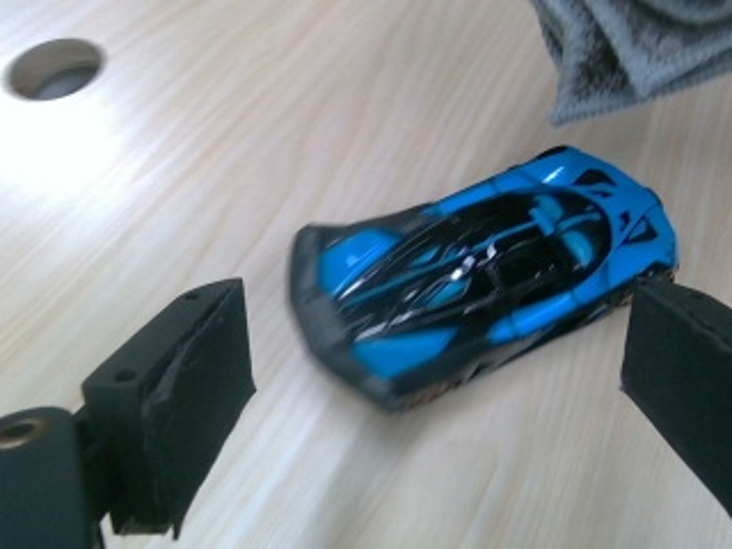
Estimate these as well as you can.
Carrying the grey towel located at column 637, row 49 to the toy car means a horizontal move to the left in the frame.
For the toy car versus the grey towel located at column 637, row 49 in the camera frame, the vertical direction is down.
